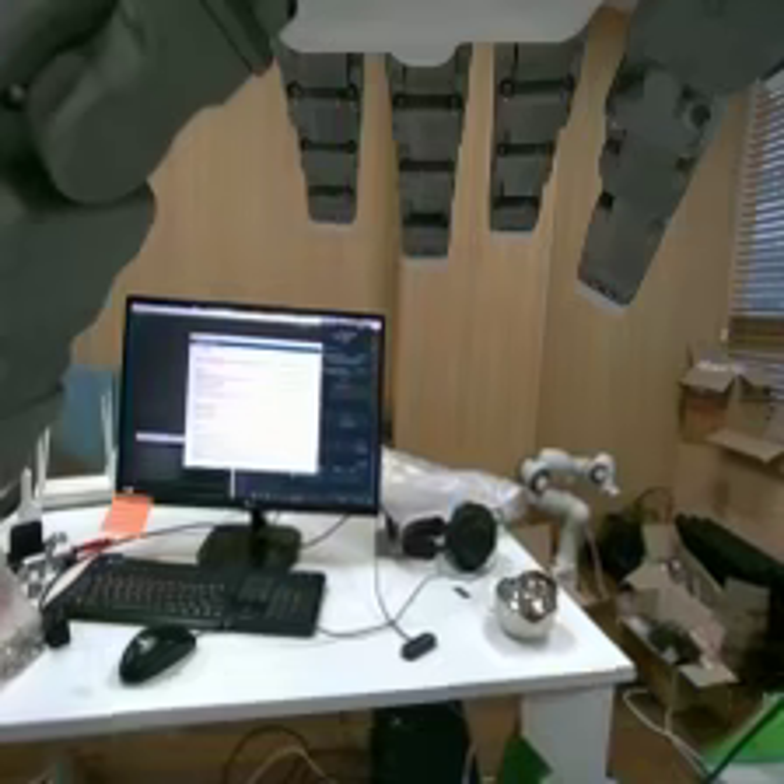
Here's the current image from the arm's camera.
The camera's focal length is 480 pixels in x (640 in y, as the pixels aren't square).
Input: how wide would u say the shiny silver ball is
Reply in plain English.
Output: 4.2 in or so.
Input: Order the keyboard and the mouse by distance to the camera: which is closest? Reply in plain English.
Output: The nearer one is the mouse.
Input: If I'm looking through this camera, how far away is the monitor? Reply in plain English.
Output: It's about 39.7 in away.
